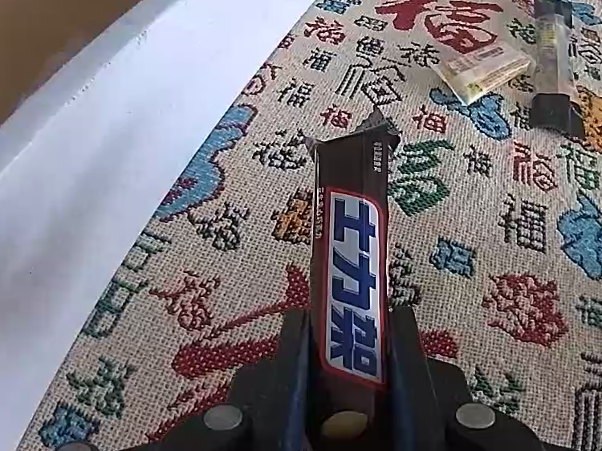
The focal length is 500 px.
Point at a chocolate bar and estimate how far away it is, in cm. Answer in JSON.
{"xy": [347, 414], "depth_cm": 9.0}
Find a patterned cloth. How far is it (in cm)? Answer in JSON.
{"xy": [579, 276], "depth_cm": 25.6}
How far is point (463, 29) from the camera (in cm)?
40.9
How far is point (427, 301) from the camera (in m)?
0.232
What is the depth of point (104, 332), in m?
0.191
